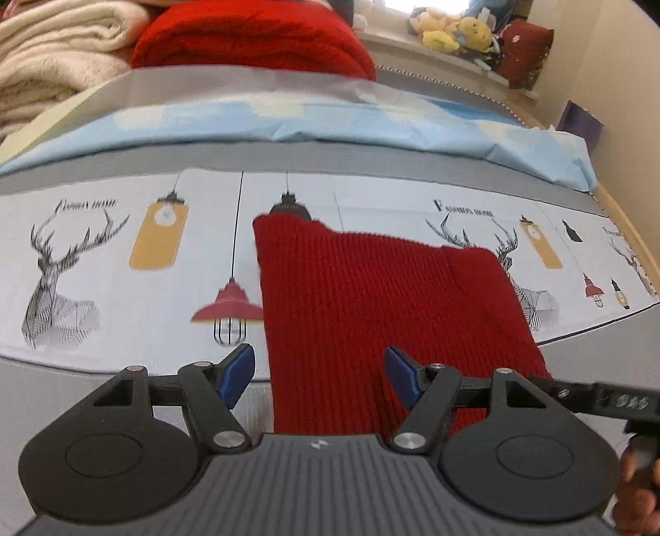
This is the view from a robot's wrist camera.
Input: Which sits closer to the camera, the printed cloth at x=123, y=264 or the surface at x=248, y=60, in this frame? Tell me briefly.
Output: The printed cloth at x=123, y=264, I think.
Input: Is it the case that the surface at x=481, y=177 lies farther from the camera than the surface at x=518, y=136?
Output: no
Input: Which is farther away in this picture, the surface at x=558, y=113 or the surface at x=219, y=172? Tell me briefly.
Output: It would be the surface at x=558, y=113.
Input: Need to know the nearer one: the surface at x=381, y=467 or the surface at x=578, y=245. Tell me briefly.
Output: The closer one is the surface at x=381, y=467.
Input: What is the true 3D distance from the surface at x=481, y=177 to the printed cloth at x=123, y=264? Tell me briefly.
Output: 0.650 m or so.
